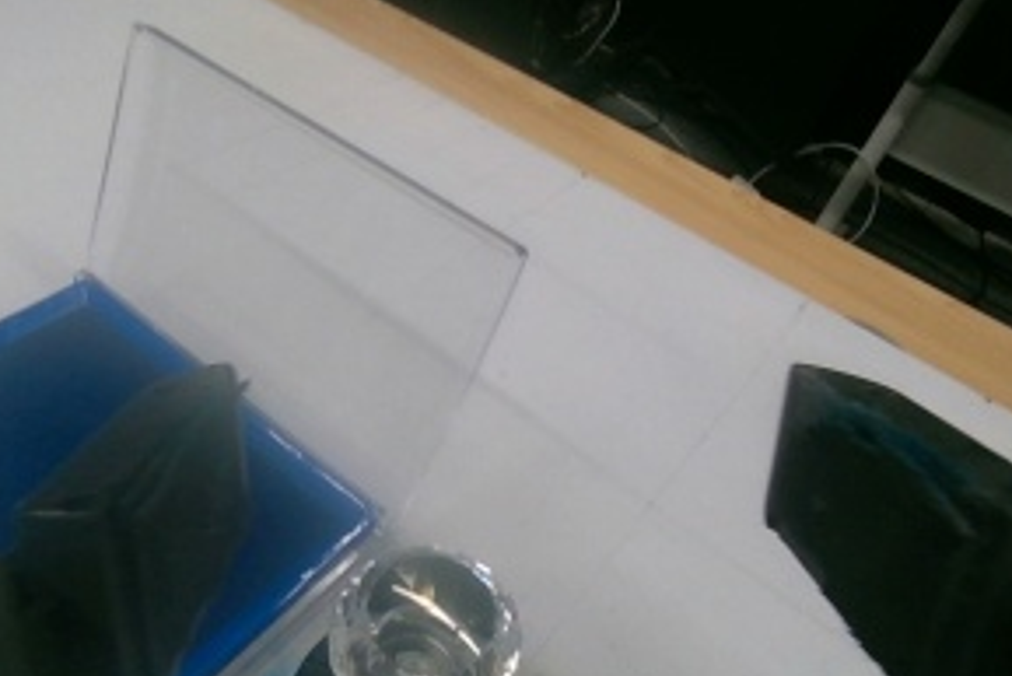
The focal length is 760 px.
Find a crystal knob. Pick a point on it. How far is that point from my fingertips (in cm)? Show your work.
Where the fingertips would meet: pixel (506, 447), depth ≈ 11.2 cm
Crystal knob: pixel (425, 635), depth ≈ 12.9 cm
Ahead = object depth − fingertip depth = 12.9 − 11.2 = 1.7 cm
Right of the fingertips ≈ -1.2 cm
Down from the fingertips ≈ 3.3 cm
Distance = √(ahead² + right² + down²) = √(1.7² + (-1.2)² + 3.3²) = 3.9 cm
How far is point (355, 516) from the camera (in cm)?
20.6
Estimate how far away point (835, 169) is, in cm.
154.0
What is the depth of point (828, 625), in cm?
22.5
